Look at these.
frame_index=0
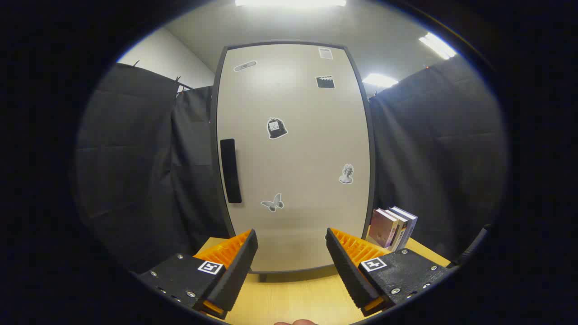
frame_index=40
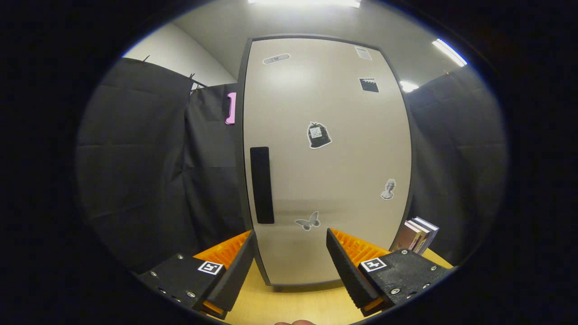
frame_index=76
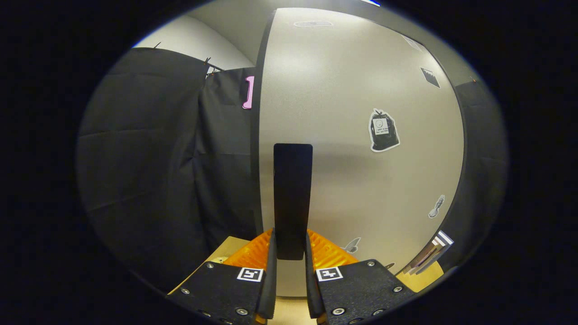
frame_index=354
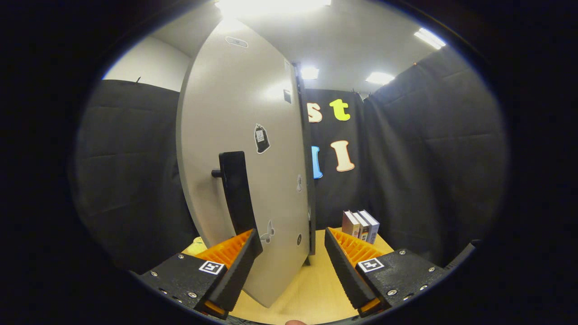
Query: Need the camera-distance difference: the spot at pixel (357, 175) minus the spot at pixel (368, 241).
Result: ~0.737 m
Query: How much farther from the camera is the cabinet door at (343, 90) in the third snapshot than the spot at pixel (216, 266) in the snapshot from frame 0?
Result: 0.071 m
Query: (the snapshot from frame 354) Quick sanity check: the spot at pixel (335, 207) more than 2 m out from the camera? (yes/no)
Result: No
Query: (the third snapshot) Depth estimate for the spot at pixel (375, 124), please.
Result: ~0.139 m
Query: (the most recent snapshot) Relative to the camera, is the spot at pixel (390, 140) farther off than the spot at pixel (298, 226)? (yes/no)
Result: Yes
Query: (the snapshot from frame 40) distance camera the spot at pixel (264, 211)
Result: ~0.250 m
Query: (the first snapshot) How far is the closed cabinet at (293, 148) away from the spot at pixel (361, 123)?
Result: ~0.180 m
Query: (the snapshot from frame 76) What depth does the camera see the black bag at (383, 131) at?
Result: ~0.140 m
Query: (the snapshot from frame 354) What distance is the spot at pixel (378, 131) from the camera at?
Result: ~1.124 m
